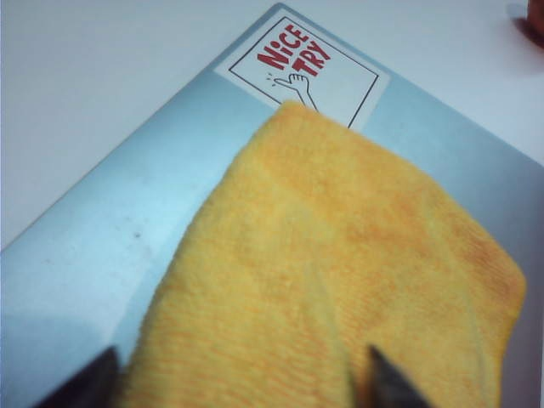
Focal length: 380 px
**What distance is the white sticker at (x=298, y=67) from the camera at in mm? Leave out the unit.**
244

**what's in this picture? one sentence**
A yellow cloth lies over a silvery-blue flat panel with a "Nice Try" thumbs-up sticker on it, on a white surface, with dark gripper tips blurred at the bottom edge.

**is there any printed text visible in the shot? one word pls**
Yes

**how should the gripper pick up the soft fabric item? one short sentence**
Pinch a fold or raised edge of the cloth and lift it slowly.

